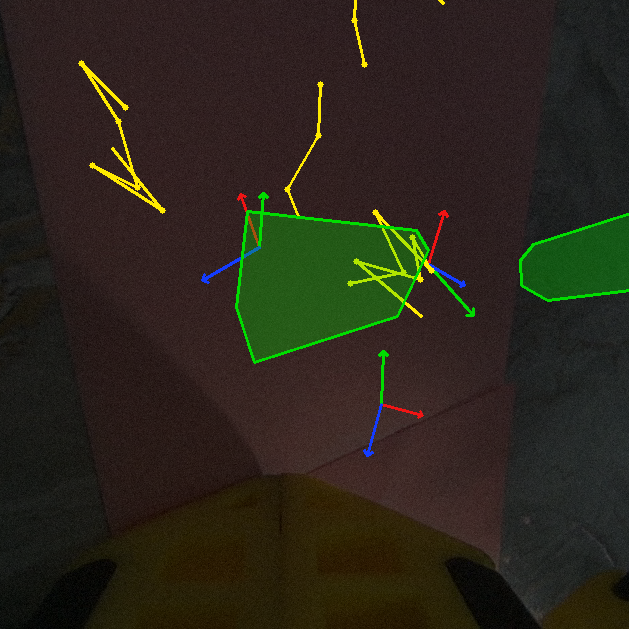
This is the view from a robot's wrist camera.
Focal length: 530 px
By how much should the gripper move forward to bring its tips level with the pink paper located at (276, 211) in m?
0.009 m.
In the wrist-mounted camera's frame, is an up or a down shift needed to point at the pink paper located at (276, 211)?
Up.
